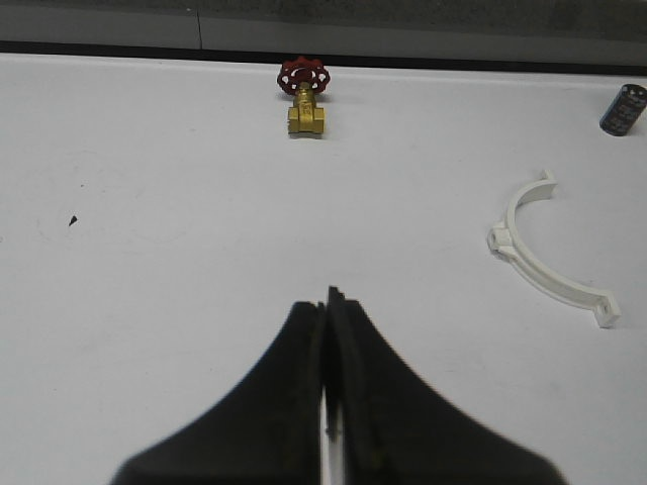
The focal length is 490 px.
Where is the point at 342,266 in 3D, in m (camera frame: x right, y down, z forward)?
(0.014, 0.036, 0.388)

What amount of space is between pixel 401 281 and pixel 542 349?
4.29 inches

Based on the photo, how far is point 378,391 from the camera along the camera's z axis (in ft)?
0.259

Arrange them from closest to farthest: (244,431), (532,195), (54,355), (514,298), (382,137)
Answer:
(244,431) → (54,355) → (514,298) → (532,195) → (382,137)

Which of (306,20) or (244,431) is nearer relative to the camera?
(244,431)

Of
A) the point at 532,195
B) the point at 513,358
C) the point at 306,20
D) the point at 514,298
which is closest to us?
the point at 513,358

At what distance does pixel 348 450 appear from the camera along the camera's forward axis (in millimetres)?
72

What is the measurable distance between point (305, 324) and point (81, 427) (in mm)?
252

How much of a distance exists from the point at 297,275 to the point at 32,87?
0.336 metres

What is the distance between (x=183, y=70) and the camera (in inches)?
21.03

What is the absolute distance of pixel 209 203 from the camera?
1.367 feet

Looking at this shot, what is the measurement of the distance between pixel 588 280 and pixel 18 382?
1.357ft

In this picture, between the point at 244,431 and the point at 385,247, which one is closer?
the point at 244,431

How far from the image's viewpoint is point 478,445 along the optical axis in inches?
2.55

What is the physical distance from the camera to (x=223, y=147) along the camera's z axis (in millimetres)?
463

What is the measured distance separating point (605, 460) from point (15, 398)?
363 mm

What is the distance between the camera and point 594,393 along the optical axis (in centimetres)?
33.7

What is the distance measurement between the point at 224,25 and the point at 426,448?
53.3 cm

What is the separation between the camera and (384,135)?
1.627 ft

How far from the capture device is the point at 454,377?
0.336m

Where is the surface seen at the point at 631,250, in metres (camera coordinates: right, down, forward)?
(0.261, 0.025, 0.425)

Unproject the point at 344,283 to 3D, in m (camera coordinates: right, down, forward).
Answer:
(0.015, 0.048, 0.377)

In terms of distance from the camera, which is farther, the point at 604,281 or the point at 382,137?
the point at 382,137
